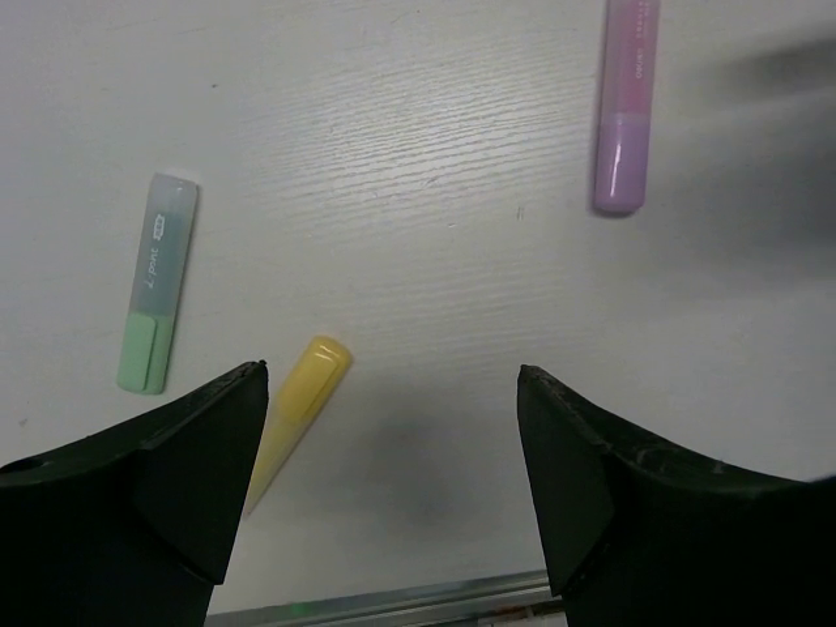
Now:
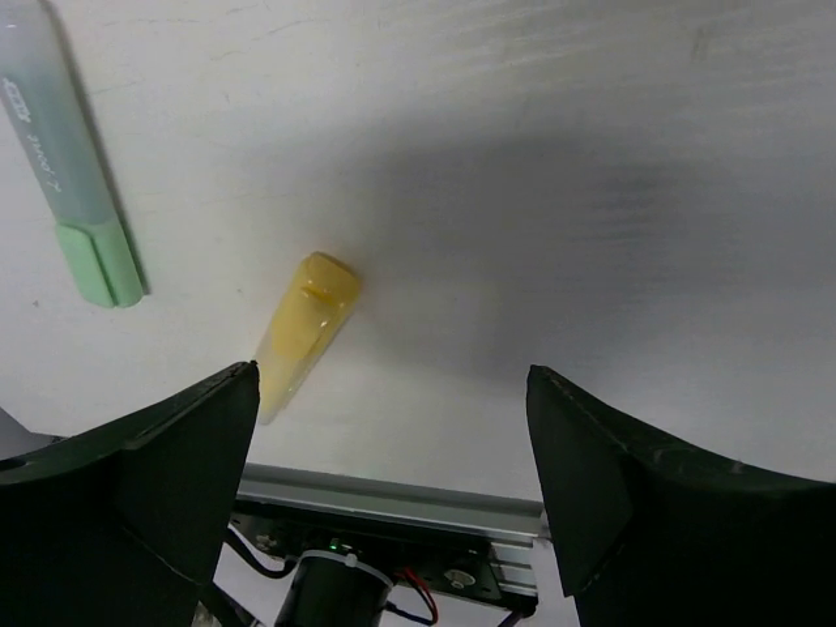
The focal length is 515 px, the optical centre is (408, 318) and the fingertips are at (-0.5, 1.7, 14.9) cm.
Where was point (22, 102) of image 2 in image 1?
[162, 228]
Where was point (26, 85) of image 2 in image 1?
[169, 219]
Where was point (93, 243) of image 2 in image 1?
[155, 329]
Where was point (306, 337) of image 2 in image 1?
[310, 389]
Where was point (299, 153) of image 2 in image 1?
[326, 267]
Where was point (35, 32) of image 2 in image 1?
[189, 194]
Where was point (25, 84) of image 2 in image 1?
[169, 219]
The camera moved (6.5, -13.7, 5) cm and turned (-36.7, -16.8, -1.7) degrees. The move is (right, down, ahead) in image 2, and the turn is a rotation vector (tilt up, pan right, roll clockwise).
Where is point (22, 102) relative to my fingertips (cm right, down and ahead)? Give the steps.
Same point in image 1: (162, 228)
Lens distortion: small
With the camera's turn undone = (162, 228) rotated by (36.7, 16.8, 1.7) degrees = (283, -196)
Parallax in y = -196 - 102 = -298 px
Pixels from centre = -196 - 318 = -514 px
Depth = (focal length · move down - pixels from centre · move ahead) / parallax = (515 · (-13.7) - (-514) · 5) / (-298) = (-7055.5 - (-2570)) / (-298) = -4485.5 / (-298) = 15.1 cm
Right of the camera ≈ -11.5 cm
Down from the camera ≈ -6.4 cm
Offset = (right, down, depth) - fingertips = (-11.5, -6.4, 15.1) - (-0.5, 1.7, 14.9) = (-11.0, -8.1, 0.2) cm
Between the fingers? no
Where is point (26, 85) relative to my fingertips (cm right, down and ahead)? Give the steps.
Same point in image 1: (169, 219)
Lens distortion: small
With the camera's turn undone = (169, 219) rotated by (36.7, 16.8, 1.7) degrees = (289, -213)
Parallax in y = -213 - 85 = -298 px
Pixels from centre = -213 - 318 = -531 px
Depth = (focal length · move down - pixels from centre · move ahead) / parallax = (515 · (-13.7) - (-531) · 5) / (-298) = (-7055.5 - (-2655)) / (-298) = -4400.5 / (-298) = 14.8 cm
Right of the camera ≈ -11.1 cm
Down from the camera ≈ -6.8 cm
Offset = (right, down, depth) - fingertips = (-11.1, -6.8, 14.8) - (-0.5, 1.7, 14.9) = (-10.6, -8.5, -0.1) cm
Between the fingers? no
